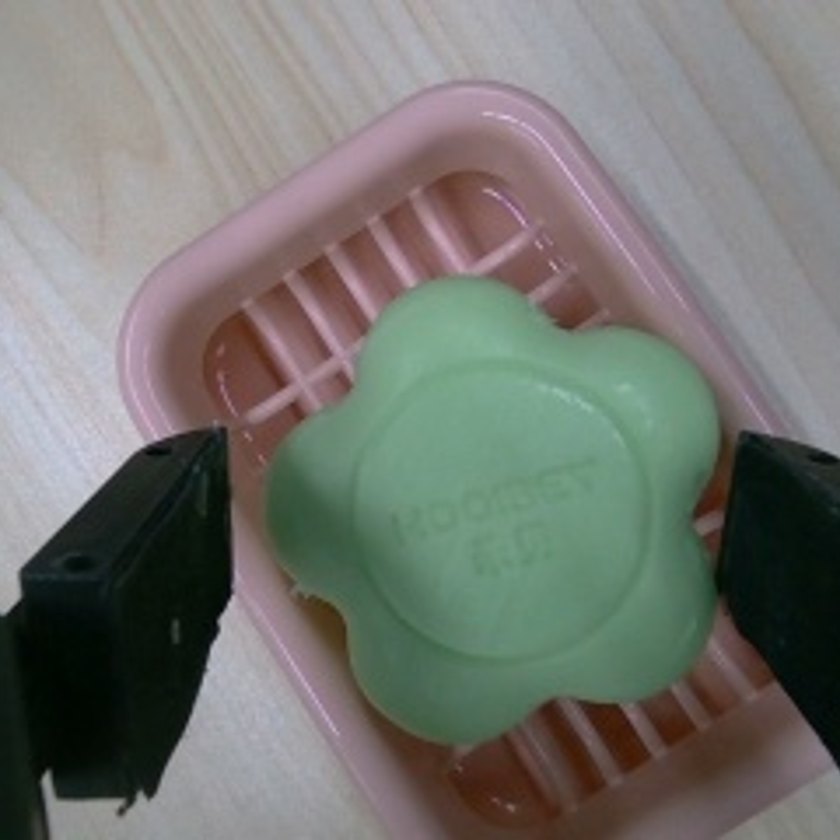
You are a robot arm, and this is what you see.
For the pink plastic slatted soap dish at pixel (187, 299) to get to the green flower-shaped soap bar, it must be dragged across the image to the right.
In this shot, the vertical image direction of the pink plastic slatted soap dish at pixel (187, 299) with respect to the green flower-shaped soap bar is up.
